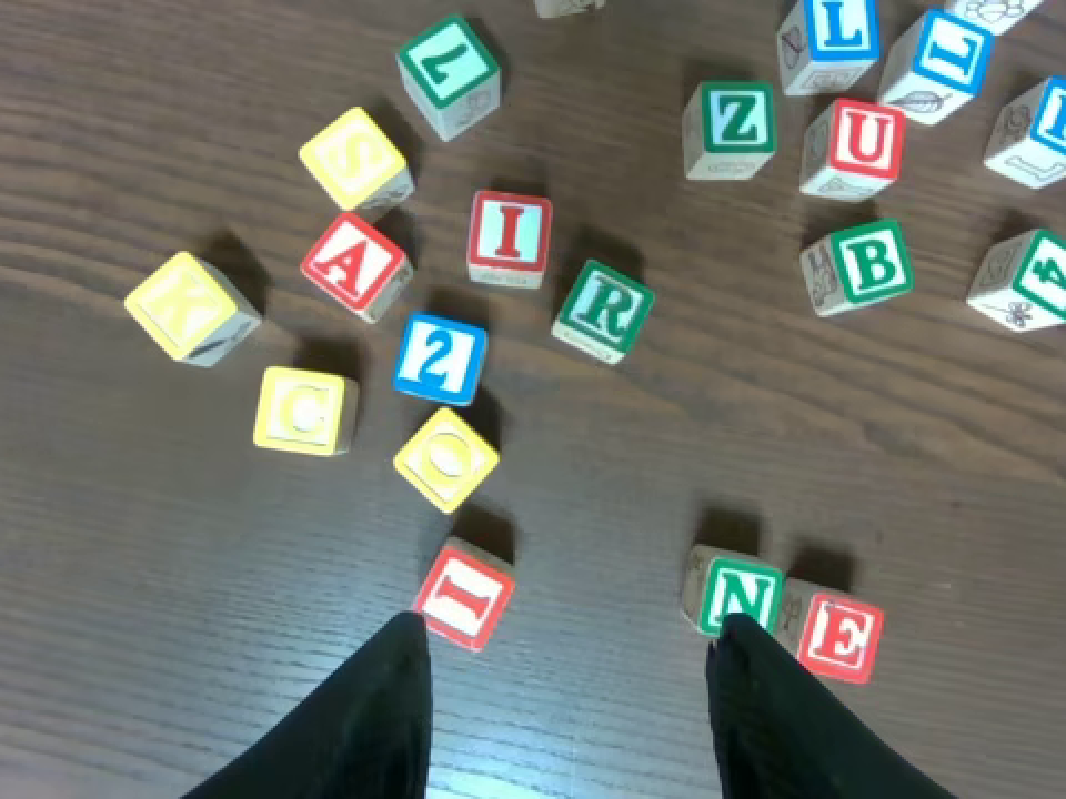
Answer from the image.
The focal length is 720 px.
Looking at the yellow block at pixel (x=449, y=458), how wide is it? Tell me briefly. The width of the yellow block at pixel (x=449, y=458) is 3.0 cm.
